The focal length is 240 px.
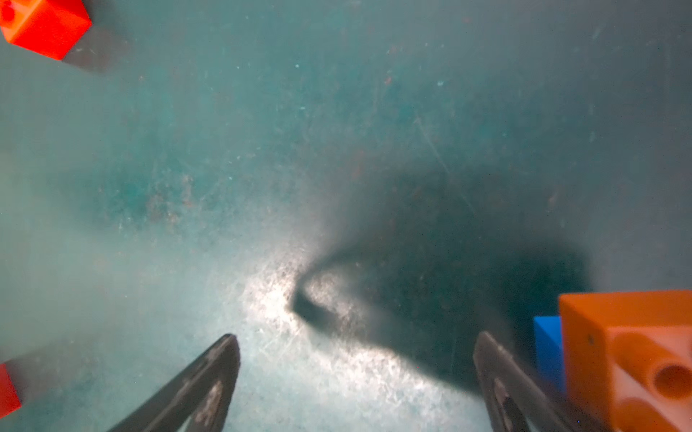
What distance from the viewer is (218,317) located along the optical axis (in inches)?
5.07

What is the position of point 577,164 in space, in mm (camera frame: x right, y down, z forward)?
(82, -16, 87)

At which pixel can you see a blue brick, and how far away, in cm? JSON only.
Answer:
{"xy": [548, 348], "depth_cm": 8.2}

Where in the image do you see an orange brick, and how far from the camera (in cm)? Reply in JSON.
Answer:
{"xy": [629, 355], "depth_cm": 5.4}

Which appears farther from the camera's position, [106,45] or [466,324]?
[106,45]

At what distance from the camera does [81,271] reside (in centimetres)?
15.2

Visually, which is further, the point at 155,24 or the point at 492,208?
the point at 155,24

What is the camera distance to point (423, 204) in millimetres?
101

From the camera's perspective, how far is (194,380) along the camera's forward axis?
79 mm

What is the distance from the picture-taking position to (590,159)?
8.6cm

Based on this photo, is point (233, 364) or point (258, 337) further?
point (258, 337)

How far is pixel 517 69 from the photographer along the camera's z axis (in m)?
0.090

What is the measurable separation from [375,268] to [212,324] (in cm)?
9.4

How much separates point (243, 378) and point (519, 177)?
6.16 inches

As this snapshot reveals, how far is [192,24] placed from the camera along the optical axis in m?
0.121

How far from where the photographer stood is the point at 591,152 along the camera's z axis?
3.38 inches

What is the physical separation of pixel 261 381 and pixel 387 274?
0.282 feet

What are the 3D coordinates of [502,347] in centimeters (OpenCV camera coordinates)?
(5.1, 4.1, 8.0)

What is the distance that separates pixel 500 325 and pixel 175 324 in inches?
6.44
